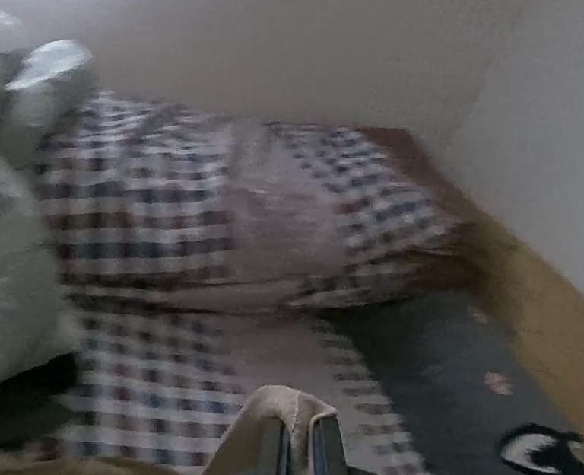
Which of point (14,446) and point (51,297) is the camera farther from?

point (51,297)

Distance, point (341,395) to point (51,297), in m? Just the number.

0.576

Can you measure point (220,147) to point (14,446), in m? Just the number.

0.645

